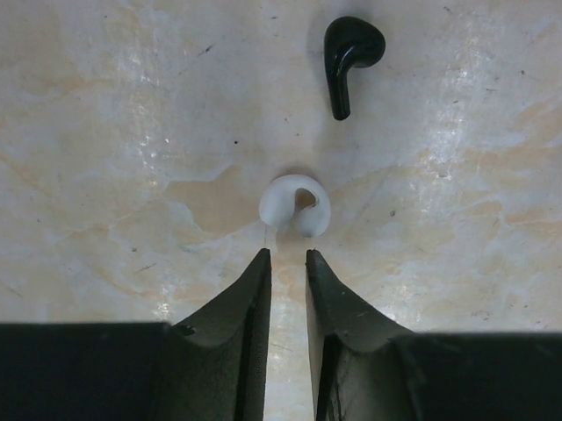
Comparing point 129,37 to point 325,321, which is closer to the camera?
point 325,321

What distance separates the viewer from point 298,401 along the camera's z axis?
21.5cm

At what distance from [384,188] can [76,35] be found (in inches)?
4.67

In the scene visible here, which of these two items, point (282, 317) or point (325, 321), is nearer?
point (325, 321)

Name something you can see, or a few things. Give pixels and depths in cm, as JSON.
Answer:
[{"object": "white earbud", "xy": [289, 206], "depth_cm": 14.9}, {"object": "black earbud", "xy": [349, 53], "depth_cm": 11.0}]

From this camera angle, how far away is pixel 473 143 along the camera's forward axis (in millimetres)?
135

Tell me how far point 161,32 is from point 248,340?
0.102 m

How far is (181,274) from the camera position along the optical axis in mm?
171

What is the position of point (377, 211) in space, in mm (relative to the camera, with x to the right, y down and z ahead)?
(38, 1, 151)

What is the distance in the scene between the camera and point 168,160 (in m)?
0.144

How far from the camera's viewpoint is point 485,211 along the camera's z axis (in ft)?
0.488

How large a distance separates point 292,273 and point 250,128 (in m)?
0.068

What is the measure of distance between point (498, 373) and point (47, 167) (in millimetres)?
162

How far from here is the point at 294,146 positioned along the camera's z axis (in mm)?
139

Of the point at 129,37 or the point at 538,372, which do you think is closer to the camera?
the point at 538,372

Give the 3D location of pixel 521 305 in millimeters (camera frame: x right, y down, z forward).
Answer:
(112, 44, 173)

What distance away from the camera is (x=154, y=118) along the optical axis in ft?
0.446

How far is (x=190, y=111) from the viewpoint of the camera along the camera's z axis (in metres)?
0.134
